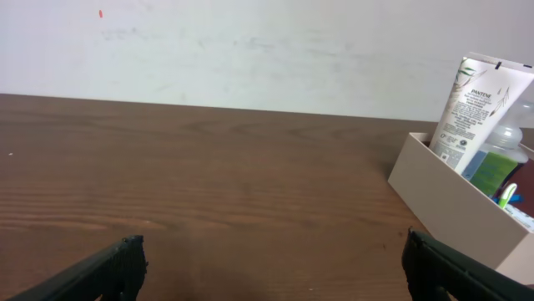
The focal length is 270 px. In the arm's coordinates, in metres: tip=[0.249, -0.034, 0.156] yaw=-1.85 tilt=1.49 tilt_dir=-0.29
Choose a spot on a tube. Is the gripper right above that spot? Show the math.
Tube: pixel (492, 80)
Where the gripper would land: below the image
Gap right in the image ≈ 0.261 m
Gap up in the image ≈ 0.250 m
Image right, in the arm's axes = (cos(yaw), sin(yaw)) = (cos(-1.85), sin(-1.85)) = (-0.276, -0.961)
Image up, in the arm's axes = (-sin(yaw), cos(yaw)) = (0.961, -0.276)
Move = gap right × image right + gap up × image up = 0.261 × (-0.276, -0.961) + 0.250 × (0.961, -0.276) = (0.168, -0.320) m
Target = tip + move = (0.249, -0.034) + (0.168, -0.320) = (0.417, -0.354) m
Distance to move = √(0.168² + (-0.320)²) = 0.361 m
Lined up (within 0.02 m)? 0.361 ≥ 0.02, so no
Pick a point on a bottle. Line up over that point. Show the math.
Bottle: pixel (499, 159)
Where the gripper would land: below the image
Gap right in the image ≈ 0.327 m
Gap up in the image ≈ 0.245 m
Image right, in the arm's axes = (cos(yaw), sin(yaw)) = (cos(-1.85), sin(-1.85)) = (-0.276, -0.961)
Image up, in the arm's axes = (-sin(yaw), cos(yaw)) = (0.961, -0.276)
Move = gap right × image right + gap up × image up = 0.327 × (-0.276, -0.961) + 0.245 × (0.961, -0.276) = (0.145, -0.382) m
Target = tip + move = (0.249, -0.034) + (0.145, -0.382) = (0.394, -0.416) m
Distance to move = √(0.145² + (-0.382)²) = 0.409 m
Lined up already (within 0.02 m)? 0.409 ≥ 0.02, so no
